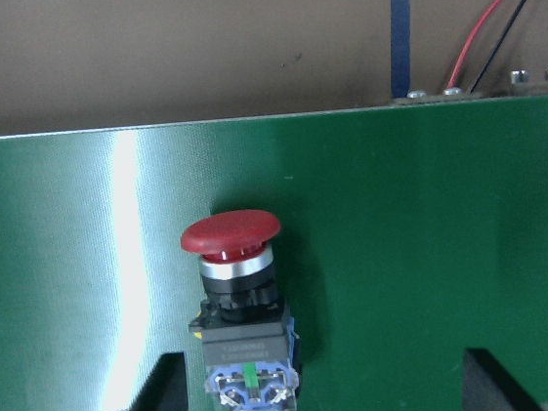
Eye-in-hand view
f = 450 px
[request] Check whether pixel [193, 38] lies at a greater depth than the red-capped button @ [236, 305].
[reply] yes
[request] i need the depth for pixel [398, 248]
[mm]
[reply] 193
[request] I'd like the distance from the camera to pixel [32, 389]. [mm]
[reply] 222
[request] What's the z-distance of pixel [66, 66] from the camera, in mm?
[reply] 262
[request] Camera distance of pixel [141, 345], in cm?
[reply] 21.3
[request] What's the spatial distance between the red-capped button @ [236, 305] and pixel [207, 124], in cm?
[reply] 7.5
